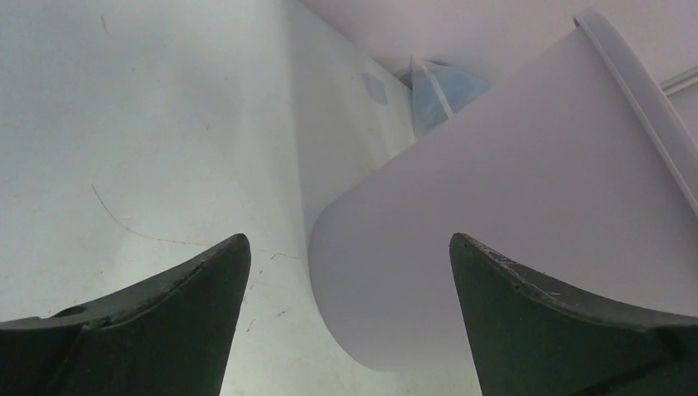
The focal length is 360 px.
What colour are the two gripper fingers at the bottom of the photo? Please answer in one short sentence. The gripper fingers are black.
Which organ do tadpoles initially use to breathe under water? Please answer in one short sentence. Tadpoles initially breathe under water with gills.
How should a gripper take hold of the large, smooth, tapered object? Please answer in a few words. Pinch its rim gently.
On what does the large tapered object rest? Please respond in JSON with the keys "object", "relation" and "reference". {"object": "large tapered object", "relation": "on", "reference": "pale surface with scratch marks"}
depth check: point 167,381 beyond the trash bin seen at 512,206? no
